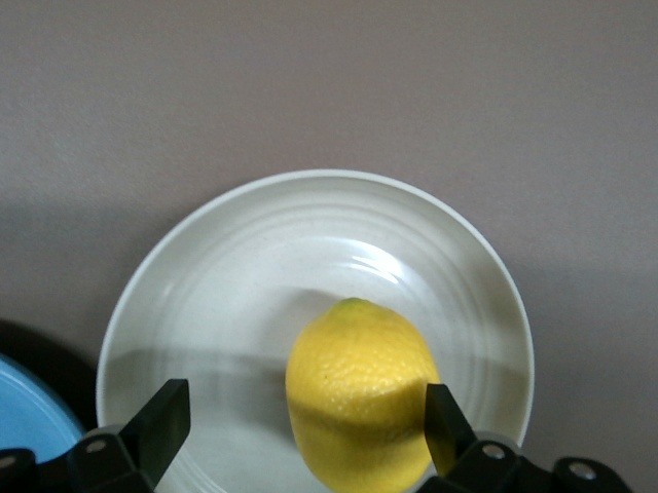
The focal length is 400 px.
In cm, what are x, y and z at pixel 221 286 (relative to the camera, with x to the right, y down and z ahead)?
(-4.9, 1.6, 17.6)

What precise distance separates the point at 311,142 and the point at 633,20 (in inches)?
7.26

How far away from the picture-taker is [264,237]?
0.577 feet

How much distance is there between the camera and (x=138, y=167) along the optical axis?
0.582ft

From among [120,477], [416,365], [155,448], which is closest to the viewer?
[120,477]

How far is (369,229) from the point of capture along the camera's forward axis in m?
0.182

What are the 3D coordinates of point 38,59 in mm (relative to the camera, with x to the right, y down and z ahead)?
(-125, -82, 169)

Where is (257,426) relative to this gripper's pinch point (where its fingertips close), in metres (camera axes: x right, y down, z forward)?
(-0.024, 0.018, 0.017)

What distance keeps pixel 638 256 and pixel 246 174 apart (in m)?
0.215

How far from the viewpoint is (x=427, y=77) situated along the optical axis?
0.636ft

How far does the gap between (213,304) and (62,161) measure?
91 mm

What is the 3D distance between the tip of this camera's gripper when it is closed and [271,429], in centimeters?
3.3

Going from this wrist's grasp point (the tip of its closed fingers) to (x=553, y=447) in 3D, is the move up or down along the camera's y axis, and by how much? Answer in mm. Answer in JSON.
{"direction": "down", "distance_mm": 46}

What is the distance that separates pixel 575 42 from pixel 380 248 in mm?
150

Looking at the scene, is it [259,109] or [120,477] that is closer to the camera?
[120,477]

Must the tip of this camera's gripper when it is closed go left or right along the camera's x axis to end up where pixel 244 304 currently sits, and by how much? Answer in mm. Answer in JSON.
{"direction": "left", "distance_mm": 29}

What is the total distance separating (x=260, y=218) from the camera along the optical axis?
17.1 cm

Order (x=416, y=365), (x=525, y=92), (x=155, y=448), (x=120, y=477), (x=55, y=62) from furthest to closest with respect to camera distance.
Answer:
(x=525, y=92) → (x=55, y=62) → (x=416, y=365) → (x=155, y=448) → (x=120, y=477)

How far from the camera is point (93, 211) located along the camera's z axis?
0.175 metres

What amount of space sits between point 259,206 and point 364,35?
0.098m

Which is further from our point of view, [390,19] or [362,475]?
[390,19]

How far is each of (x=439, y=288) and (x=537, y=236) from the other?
64 mm

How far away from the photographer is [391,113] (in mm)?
192

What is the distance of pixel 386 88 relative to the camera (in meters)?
0.191

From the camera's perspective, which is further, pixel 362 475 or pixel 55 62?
pixel 55 62

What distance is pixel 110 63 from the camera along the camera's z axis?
0.173 m

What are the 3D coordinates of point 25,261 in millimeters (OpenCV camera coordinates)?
(-134, 5, 172)
